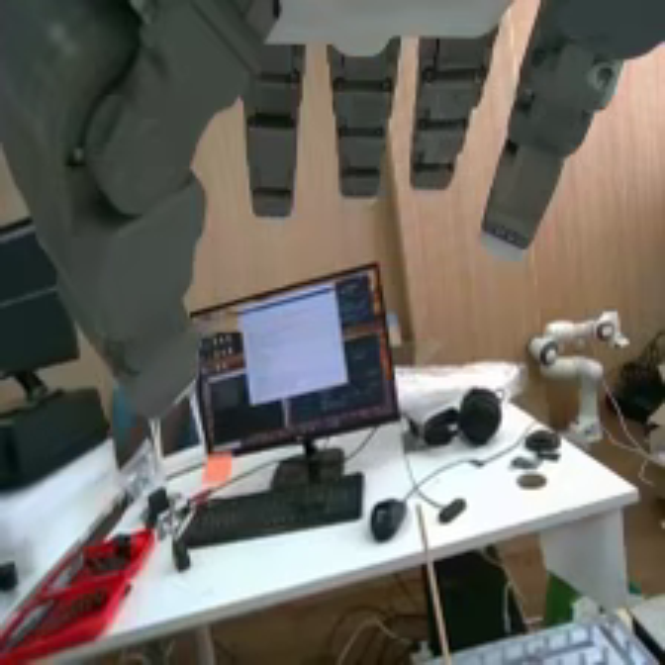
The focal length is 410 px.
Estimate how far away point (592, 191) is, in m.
2.722
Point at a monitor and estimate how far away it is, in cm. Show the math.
Position in the image: (301, 363)
Edge pixels: (201, 391), (389, 364)
Size in pixels = sqrt((389 - 201)^2 + (391 - 364)^2) = 190 px
Physical size ≈ 52.6 cm
Distance = focal length * physical size / size in pixels = 410 * 52.6 / 190 = 113.5 cm
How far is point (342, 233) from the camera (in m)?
2.837
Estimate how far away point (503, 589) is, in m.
1.018
